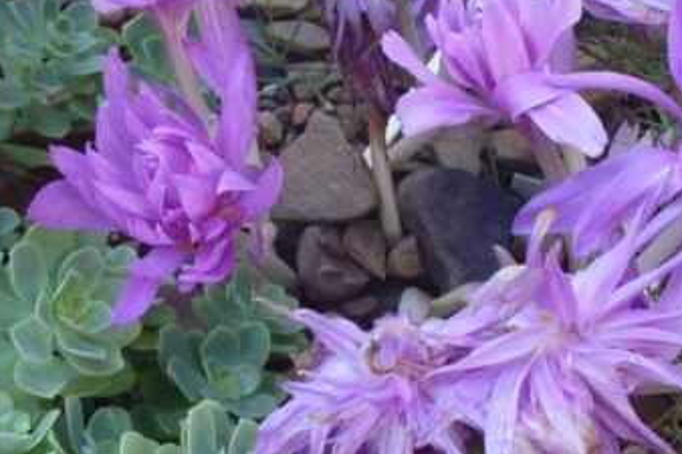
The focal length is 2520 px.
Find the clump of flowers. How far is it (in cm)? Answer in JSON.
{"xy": [501, 63], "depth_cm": 73.0}
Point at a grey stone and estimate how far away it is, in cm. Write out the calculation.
Location: (455, 222)
Opposite edges: (420, 172), (491, 275)
Size in the image = √((491 − 420)² + (275 − 172)²) = 125 px
Physical size ≈ 4.4 cm
Distance from the camera = focal length × physical size ÷ size in the image = 2520 × 4.4 ÷ 125 = 88.7 cm
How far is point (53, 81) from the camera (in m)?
0.91
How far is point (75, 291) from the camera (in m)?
0.78
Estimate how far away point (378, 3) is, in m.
0.83
